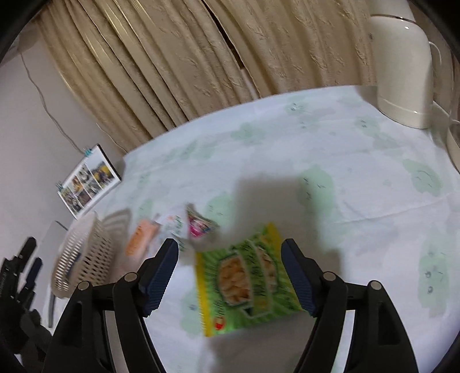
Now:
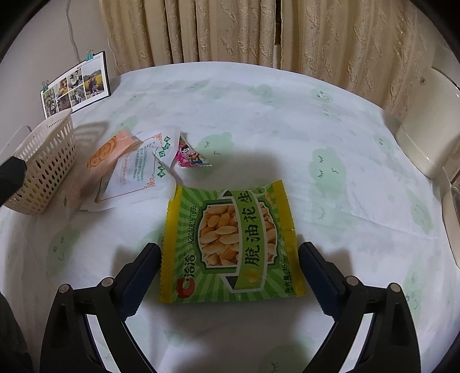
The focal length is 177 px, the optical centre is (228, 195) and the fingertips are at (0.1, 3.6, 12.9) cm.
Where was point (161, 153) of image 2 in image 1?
[177, 231]
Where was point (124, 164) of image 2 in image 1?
[154, 248]
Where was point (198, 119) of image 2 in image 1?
[198, 186]
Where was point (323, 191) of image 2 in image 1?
[314, 213]
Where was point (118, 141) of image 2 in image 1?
[143, 230]
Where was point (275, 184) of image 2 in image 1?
[268, 226]
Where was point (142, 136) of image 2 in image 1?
[159, 219]
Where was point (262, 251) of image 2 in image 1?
[266, 284]
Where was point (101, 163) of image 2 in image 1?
[136, 250]
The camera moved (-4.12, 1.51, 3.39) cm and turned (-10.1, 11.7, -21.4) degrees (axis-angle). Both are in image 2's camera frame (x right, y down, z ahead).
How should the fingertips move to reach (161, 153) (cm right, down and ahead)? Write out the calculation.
Match in image 1: (177, 231)
Lens distortion: small
With the camera's turn undone = (177, 231) rotated by (10.1, -11.7, 21.4) degrees = (132, 172)
Shift in x = 132 - 161 = -29 px
Pixels from centre = 132 - 228 = -96 px
Depth = (focal length * move right - pixels from centre * move ahead) / shift = (177 * (-4.12) - (-96) * 3.39) / (-29) = (-729.24 - (-325.44)) / (-29) = -403.8 / (-29) = 13.9 cm
Right of the camera: about -5.7 cm
Down from the camera: about -3.5 cm
Offset = (right, down, depth) - fingertips = (-5.7, -3.5, 13.9) - (0.1, 3.6, 12.9) = (-5.8, -7.1, 1.0) cm
Between the fingers? no
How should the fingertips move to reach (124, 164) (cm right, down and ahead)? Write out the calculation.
Match in image 1: (154, 248)
Lens distortion: too large to triangulate
Estimated depth: about 13.9 cm
Right of the camera: about -9.4 cm
Down from the camera: about -2.8 cm
Offset = (right, down, depth) - fingertips = (-9.4, -2.8, 13.9) - (0.1, 3.6, 12.9) = (-9.5, -6.4, 1.0) cm
Between the fingers? no
